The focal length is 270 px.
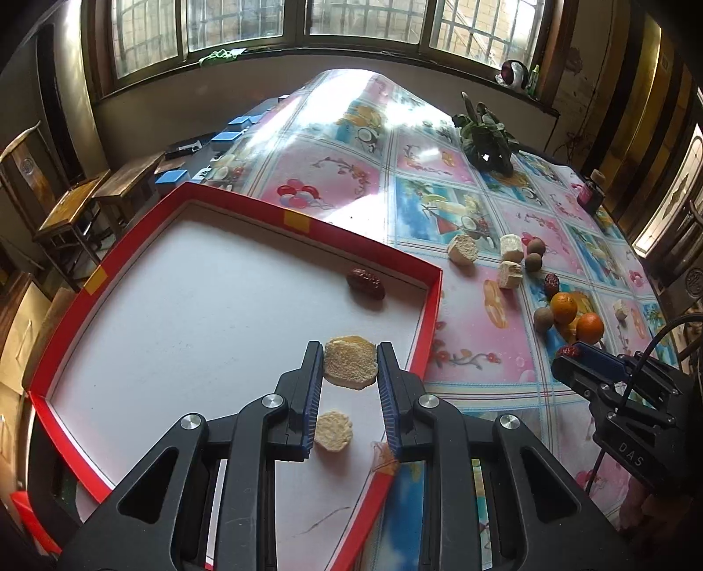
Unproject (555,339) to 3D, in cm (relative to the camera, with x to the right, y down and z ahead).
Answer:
(20.5, 5.2, 20.7)

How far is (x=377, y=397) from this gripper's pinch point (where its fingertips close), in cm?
5.4

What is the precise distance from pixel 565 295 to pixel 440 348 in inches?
6.03

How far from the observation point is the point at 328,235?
0.716 ft

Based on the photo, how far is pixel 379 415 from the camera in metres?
0.159

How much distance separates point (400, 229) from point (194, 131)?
1.458 metres

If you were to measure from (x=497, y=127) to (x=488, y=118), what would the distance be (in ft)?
0.077

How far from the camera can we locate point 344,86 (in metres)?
0.391

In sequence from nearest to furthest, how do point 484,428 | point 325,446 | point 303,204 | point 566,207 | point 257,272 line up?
point 484,428 → point 325,446 → point 257,272 → point 303,204 → point 566,207

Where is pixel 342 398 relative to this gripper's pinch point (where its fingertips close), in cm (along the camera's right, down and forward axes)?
(-0.3, 3.6, 3.2)

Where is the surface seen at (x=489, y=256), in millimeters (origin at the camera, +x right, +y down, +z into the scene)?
(151, -33, 263)

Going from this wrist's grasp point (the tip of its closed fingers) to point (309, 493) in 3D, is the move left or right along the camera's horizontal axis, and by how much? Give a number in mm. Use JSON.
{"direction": "left", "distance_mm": 22}

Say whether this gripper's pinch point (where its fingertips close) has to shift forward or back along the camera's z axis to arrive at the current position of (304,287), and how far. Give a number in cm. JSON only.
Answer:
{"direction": "forward", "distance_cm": 7.7}

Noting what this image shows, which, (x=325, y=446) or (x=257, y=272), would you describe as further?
(x=257, y=272)

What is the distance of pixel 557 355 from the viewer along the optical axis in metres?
0.147

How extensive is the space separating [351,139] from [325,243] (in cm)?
20.2

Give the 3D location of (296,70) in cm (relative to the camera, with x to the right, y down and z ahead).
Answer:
(-23.3, -97.9, 91.8)

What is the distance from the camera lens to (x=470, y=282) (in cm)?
23.9

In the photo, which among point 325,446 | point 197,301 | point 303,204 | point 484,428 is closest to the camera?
point 484,428

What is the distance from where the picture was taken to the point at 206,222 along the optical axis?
23.2 cm

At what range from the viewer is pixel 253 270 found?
20.9 centimetres

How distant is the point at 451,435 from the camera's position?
0.063 m

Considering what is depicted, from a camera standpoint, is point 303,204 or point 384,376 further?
point 303,204

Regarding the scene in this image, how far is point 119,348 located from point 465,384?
0.873 ft

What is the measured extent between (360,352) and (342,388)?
0.062 metres

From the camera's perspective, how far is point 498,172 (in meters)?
0.405
